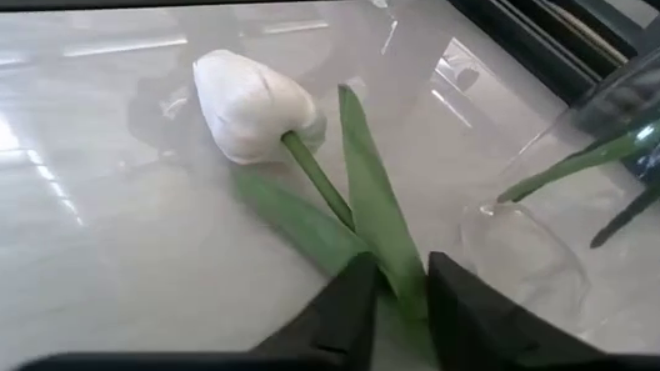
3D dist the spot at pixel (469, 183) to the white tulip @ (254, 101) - 9.3 cm
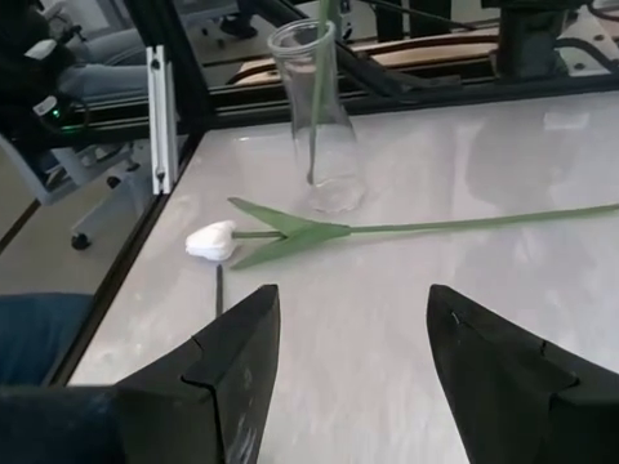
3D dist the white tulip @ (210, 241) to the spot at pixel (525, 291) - 23.0 cm
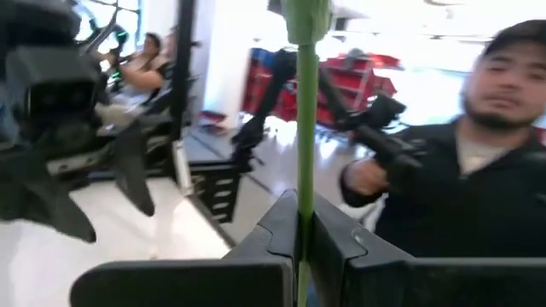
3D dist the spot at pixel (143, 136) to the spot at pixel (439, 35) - 509.3 cm
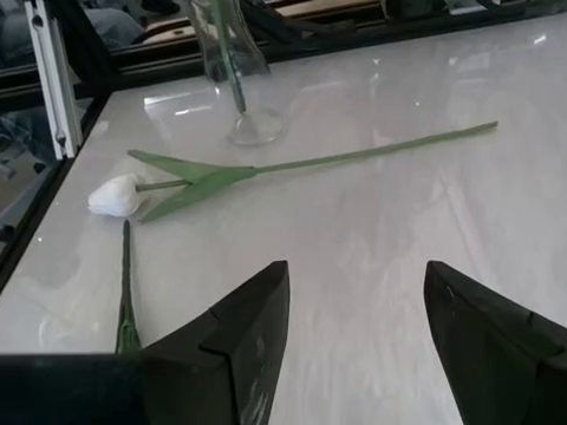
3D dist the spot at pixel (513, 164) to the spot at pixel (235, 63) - 22.1 cm
